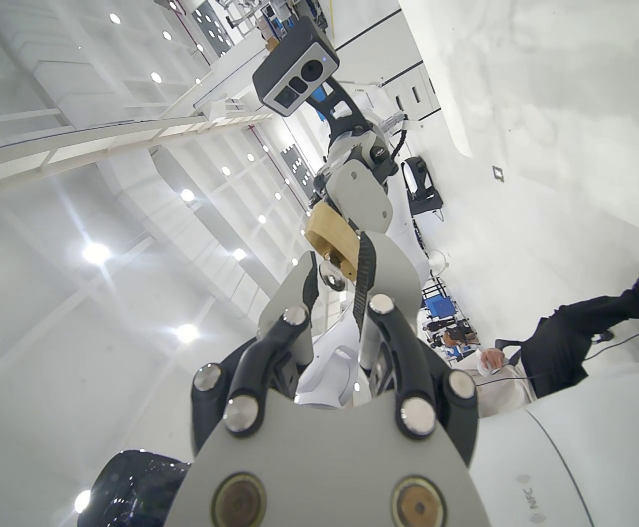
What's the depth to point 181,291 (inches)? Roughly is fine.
126 inches
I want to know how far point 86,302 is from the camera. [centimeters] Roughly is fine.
228 centimeters
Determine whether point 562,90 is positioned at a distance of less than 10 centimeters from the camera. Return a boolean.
False
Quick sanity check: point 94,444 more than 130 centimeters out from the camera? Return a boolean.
True
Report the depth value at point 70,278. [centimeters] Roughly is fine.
222 centimeters
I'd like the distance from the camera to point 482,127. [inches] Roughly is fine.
14 inches
